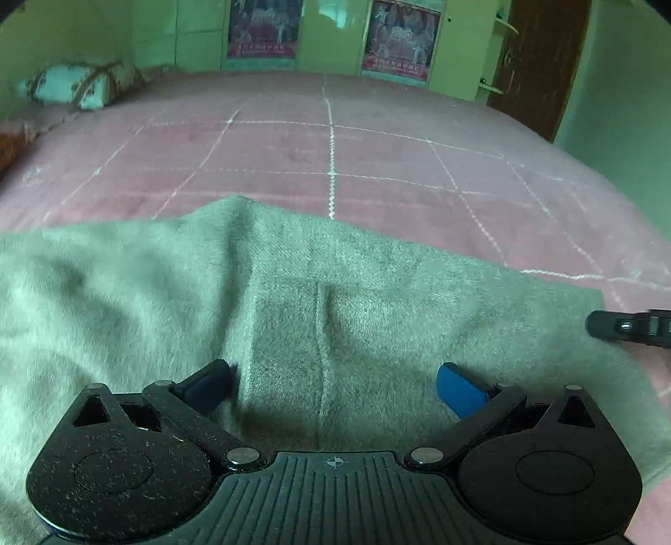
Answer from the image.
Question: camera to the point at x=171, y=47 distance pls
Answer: 119.8 cm.

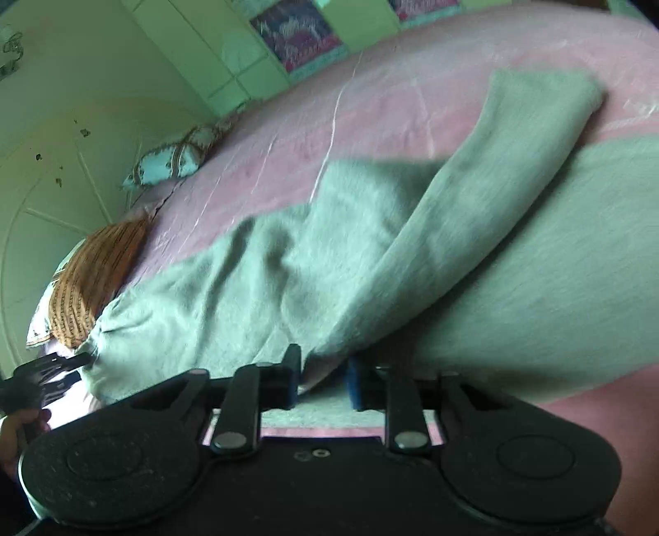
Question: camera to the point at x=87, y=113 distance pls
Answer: 98.5 cm.

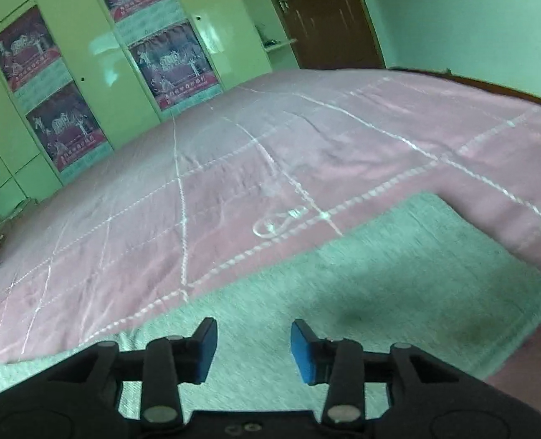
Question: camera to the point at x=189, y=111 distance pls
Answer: 119.9 cm.

